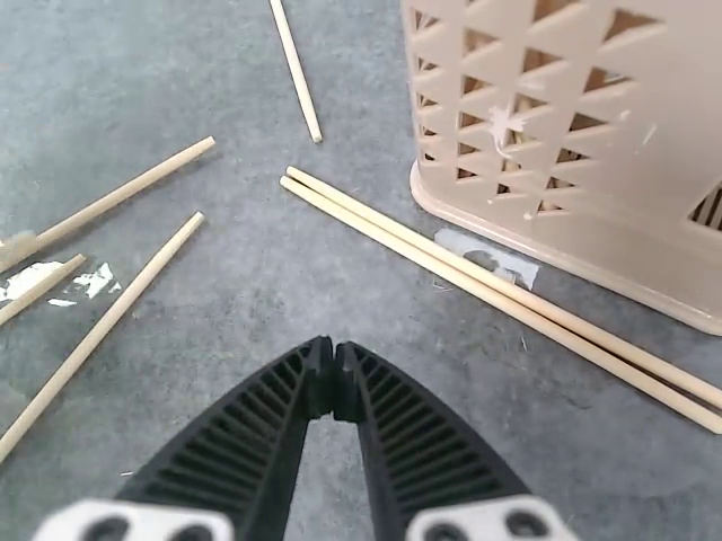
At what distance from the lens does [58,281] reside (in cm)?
23.3

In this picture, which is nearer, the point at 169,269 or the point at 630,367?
the point at 630,367

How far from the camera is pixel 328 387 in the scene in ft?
0.392

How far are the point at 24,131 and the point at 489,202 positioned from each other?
0.242m

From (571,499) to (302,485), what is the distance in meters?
0.093

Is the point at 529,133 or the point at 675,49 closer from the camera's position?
the point at 675,49

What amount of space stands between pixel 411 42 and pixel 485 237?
9.4 cm

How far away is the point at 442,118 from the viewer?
163 mm

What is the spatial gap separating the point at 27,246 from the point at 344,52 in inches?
7.08

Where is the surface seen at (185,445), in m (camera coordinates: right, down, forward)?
(-0.029, 0.031, 0.089)

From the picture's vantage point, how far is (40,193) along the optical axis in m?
0.254

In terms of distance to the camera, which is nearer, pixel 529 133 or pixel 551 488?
pixel 529 133

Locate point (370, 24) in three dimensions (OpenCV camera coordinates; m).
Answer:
(0.008, -0.124, 0.265)

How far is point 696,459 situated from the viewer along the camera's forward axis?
17.2 centimetres

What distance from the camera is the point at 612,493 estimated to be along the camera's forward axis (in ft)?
0.564

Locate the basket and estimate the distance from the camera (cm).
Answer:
[587,135], 13.6 cm

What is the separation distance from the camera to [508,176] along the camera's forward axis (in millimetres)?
171

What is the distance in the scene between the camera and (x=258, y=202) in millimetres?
234
